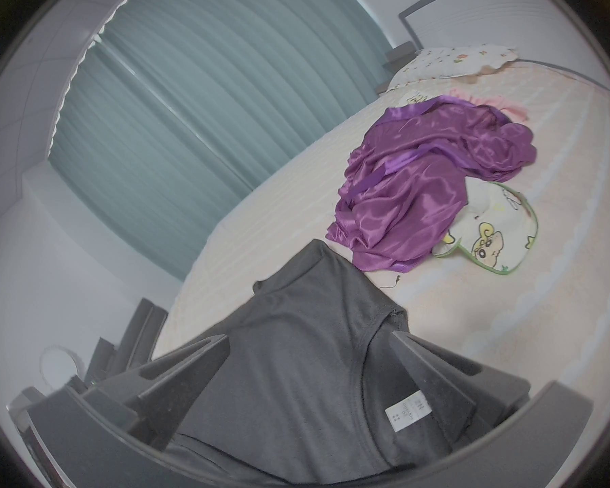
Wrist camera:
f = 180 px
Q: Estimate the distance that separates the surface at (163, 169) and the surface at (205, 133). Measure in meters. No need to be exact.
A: I'd say 0.55 meters.
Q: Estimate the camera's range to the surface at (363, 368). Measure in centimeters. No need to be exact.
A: Somewhere near 13 centimeters.
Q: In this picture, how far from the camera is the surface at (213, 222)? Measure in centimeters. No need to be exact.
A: Approximately 166 centimeters.
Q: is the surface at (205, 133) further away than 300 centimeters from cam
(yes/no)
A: no
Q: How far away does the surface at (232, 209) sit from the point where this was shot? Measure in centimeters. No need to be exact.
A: Approximately 159 centimeters.
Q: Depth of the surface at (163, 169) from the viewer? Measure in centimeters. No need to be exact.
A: 127 centimeters.
